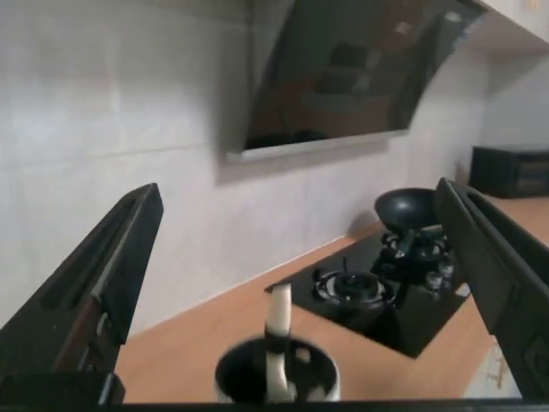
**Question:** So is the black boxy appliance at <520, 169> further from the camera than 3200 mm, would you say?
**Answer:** no

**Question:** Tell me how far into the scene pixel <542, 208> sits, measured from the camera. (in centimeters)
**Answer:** roughly 167.4 cm

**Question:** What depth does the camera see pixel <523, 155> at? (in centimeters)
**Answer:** roughly 176.1 cm

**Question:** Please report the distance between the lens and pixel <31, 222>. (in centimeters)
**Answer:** roughly 65.0 cm

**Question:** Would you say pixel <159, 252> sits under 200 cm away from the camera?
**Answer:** yes

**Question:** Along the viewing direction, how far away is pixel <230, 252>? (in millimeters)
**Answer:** roughly 1026 mm

